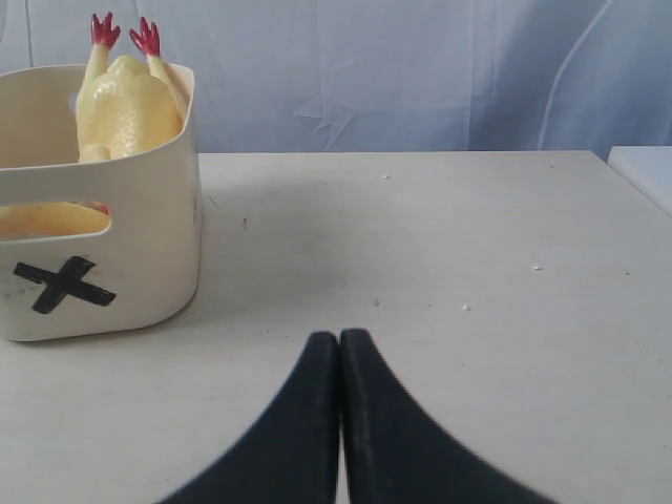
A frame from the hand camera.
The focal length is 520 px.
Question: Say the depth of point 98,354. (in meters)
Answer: It's 0.378 m away.

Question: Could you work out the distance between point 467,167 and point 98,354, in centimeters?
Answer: I'd say 47.3 cm.

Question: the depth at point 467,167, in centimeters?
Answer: Maybe 65.9 cm.

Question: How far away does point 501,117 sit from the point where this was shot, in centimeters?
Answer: That's 80.0 cm.

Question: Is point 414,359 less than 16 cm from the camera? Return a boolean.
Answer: False

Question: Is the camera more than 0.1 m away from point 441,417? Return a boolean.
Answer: True

